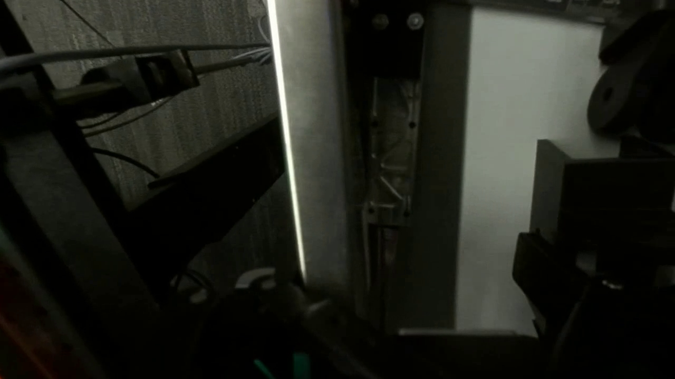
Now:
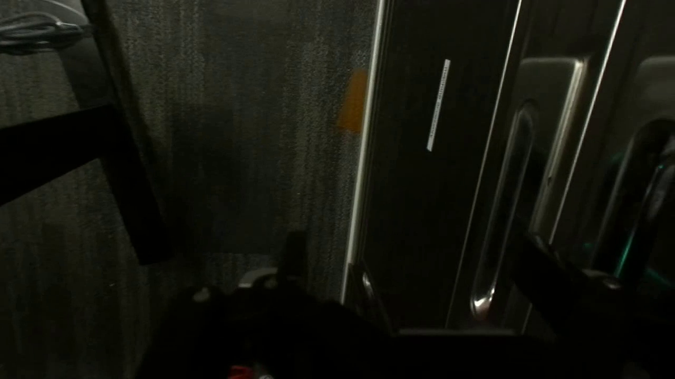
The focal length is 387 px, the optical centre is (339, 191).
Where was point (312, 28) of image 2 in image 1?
out of view
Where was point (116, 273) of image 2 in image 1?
hidden
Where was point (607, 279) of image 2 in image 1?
on the gripper
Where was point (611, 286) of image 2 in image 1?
on the gripper
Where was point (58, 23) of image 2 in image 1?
hidden
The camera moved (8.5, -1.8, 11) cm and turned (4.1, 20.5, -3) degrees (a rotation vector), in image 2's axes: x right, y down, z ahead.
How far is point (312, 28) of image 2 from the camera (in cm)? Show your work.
Same point in image 1: out of view, so can't triangulate
Estimated depth ≈ 82.9 cm
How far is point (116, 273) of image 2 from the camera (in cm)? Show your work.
Same point in image 1: hidden, so can't triangulate
Estimated depth ≈ 93.7 cm
